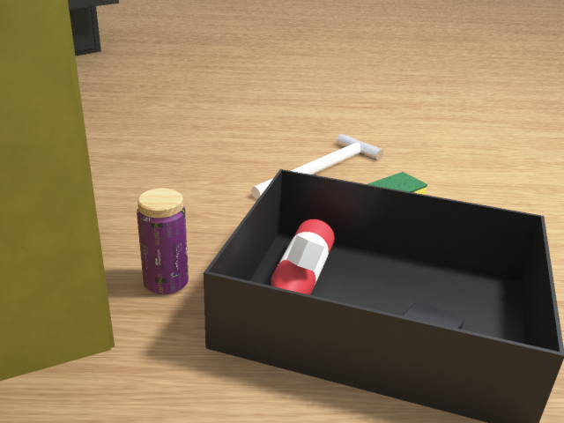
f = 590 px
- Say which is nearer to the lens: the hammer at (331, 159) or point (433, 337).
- Point (433, 337).
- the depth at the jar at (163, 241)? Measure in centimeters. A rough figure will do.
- 79 cm.
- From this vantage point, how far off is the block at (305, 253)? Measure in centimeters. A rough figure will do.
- 78 cm.
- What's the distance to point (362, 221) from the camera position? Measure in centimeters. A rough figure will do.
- 94 cm.
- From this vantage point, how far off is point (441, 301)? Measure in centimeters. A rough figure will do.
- 85 cm.
